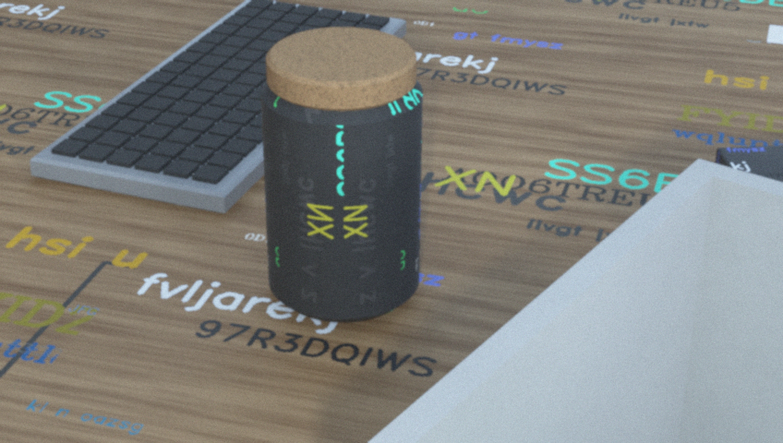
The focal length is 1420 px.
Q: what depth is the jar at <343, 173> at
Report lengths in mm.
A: approximately 671 millimetres
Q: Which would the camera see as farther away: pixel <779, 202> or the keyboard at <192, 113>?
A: the keyboard at <192, 113>
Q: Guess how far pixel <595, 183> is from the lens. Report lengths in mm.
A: approximately 856 millimetres
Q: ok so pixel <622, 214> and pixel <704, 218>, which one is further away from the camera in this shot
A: pixel <622, 214>
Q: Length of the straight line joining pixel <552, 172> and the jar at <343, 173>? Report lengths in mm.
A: approximately 232 millimetres
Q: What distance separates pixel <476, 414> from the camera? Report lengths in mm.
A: approximately 387 millimetres
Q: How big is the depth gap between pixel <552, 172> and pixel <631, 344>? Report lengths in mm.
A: approximately 396 millimetres
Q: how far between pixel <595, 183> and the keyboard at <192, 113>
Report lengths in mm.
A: approximately 258 millimetres
